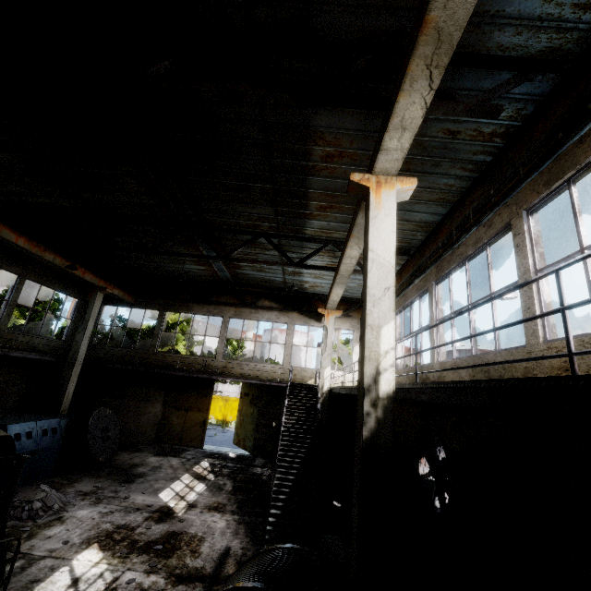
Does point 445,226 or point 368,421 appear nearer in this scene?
point 368,421

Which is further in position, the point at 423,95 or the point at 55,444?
the point at 55,444

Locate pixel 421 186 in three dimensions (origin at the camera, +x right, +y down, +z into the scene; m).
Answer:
(3.53, -3.04, 8.27)

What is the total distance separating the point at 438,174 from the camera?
25.5 feet

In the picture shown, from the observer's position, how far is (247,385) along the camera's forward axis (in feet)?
62.8

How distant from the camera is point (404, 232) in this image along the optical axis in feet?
34.7

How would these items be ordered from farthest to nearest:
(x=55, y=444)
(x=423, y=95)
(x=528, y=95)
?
1. (x=55, y=444)
2. (x=528, y=95)
3. (x=423, y=95)

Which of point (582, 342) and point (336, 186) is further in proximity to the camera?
point (336, 186)

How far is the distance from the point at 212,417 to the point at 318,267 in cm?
2427

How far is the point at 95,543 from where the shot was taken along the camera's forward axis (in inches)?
264

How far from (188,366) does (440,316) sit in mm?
14239

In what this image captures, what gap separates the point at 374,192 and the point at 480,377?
4760 millimetres

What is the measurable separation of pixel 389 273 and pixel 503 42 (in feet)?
13.7

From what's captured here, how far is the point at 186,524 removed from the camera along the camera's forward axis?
798cm

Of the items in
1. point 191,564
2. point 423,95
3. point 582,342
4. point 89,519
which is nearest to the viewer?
point 423,95

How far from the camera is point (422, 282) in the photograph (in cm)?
1060

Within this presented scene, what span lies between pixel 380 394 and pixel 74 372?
52.1 feet

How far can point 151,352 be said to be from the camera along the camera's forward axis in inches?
707

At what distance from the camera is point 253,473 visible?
13.2 m

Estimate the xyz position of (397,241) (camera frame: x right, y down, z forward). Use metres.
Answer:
(3.88, -2.06, 11.24)

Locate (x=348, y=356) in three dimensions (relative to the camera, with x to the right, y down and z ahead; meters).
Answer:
(7.36, 8.51, 40.97)

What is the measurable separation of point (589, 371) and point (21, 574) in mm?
10168

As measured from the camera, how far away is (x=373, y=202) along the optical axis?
5.41 metres
